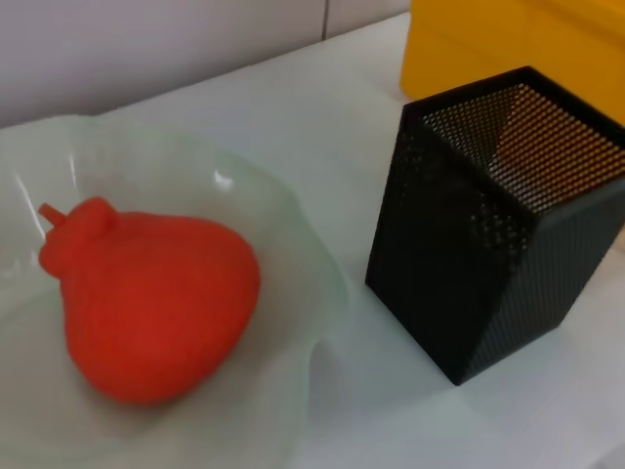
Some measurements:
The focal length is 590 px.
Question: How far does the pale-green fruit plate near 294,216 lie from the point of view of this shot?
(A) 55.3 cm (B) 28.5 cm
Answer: B

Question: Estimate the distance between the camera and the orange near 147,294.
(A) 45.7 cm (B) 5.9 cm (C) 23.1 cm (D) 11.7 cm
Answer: C

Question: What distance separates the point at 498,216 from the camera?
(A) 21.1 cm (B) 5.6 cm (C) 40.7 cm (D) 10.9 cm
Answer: A

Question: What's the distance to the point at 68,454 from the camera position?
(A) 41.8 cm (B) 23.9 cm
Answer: B

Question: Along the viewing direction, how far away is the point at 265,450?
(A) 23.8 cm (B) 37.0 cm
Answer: A

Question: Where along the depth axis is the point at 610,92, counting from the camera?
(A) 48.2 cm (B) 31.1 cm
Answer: B

